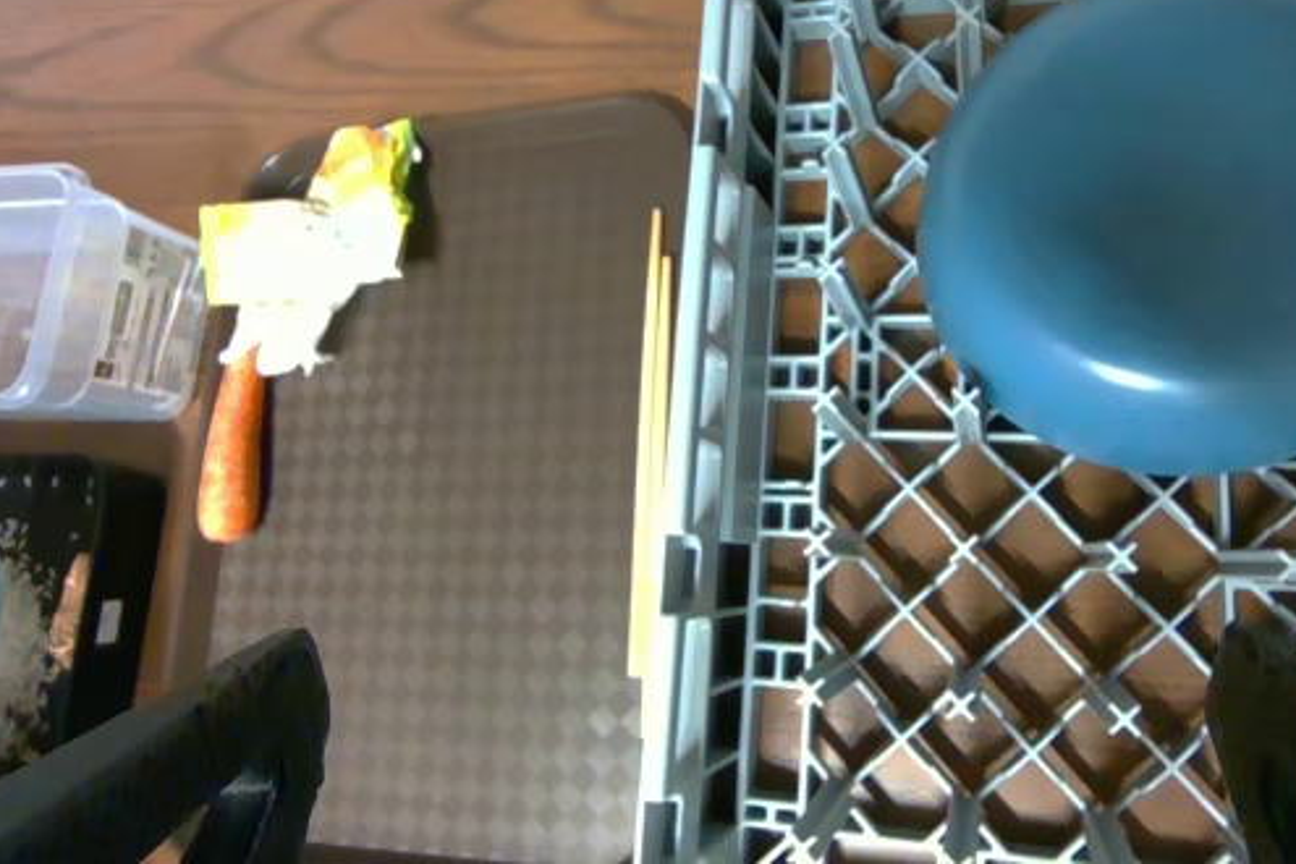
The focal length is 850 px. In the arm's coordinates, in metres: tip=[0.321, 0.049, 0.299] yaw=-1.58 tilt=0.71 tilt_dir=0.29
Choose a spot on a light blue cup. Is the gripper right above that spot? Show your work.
Light blue cup: at (1200, 236)
Spot straight below the gripper: (949, 624)
Offset right in the picture ~ 0.095 m
Offset up in the picture ~ 0.129 m
Picture right, in the arm's axes = (cos(yaw), sin(yaw)) = (cos(-1.58), sin(-1.58)) = (-0.009, -1.000)
Picture up, in the arm's axes = (-sin(yaw), cos(yaw)) = (1.000, -0.009)
Move = offset right * picture right + offset up * picture up = 0.095 * (-0.009, -1.000) + 0.129 * (1.000, -0.009) = (0.128, -0.096) m
Goal = tip + move = (0.321, 0.049) + (0.128, -0.096) = (0.449, -0.047) m
Length of the move = sqrt(0.128**2 + (-0.096)**2) = 0.160 m
Lined up (within 0.02 m)? 0.160 >= 0.02, so no
